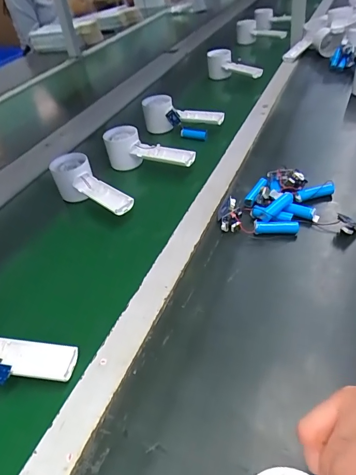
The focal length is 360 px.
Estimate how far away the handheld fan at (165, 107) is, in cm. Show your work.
Opposite edges: (145, 124), (223, 112)
True span ≈ 14.6 cm
Apparent span = √((223 - 145)² + (124 - 112)²) = 79 px
Distance = focal length · true span / apparent span = 360 · 14.6 / 79 = 66.5 cm
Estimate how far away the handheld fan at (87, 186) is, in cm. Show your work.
Opposite edges: (56, 158), (120, 216)
True span ≈ 12.3 cm
Apparent span = √((120 - 56)² + (216 - 158)²) = 86 px
Distance = focal length · true span / apparent span = 360 · 12.3 / 86 = 51.5 cm
